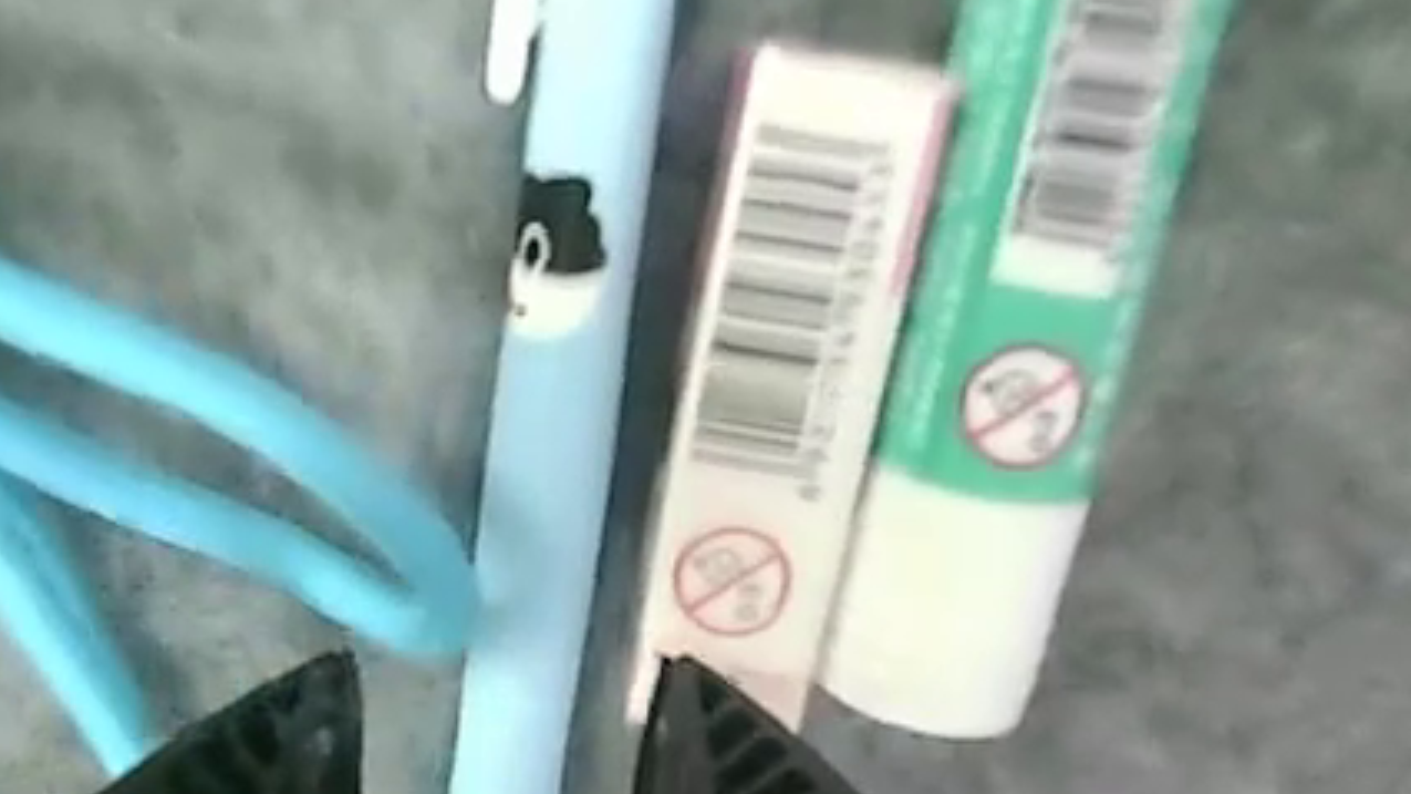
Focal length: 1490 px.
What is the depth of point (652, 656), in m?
0.146
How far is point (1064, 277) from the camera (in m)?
0.126
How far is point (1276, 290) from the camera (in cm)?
13.8
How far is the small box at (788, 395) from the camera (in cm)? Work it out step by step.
Physical span ~ 1.8 cm
Opposite edges: (680, 372), (878, 415)
Span in pixels = sqrt((878 - 680)**2 + (415 - 372)**2) = 203 px
Depth = focal length * physical span / span in pixels = 1490 * 1.8 / 203 = 13.2 cm
